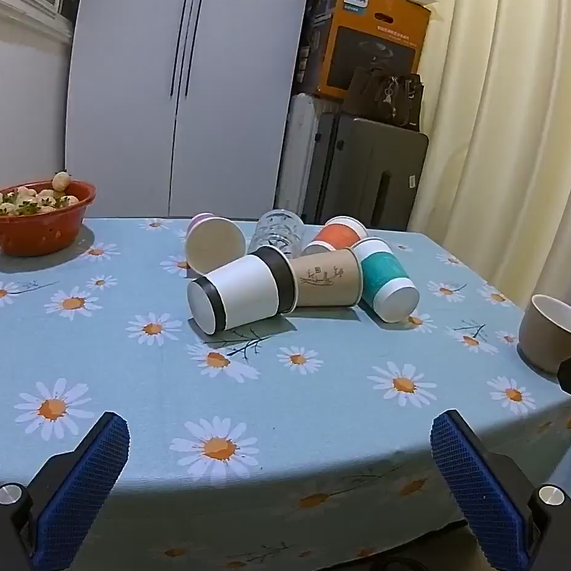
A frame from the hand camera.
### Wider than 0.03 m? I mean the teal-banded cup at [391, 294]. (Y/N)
Y

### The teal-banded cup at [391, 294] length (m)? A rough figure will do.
0.11

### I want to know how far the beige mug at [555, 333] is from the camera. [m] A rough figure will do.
0.36

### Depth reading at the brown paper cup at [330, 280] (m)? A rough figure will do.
0.41

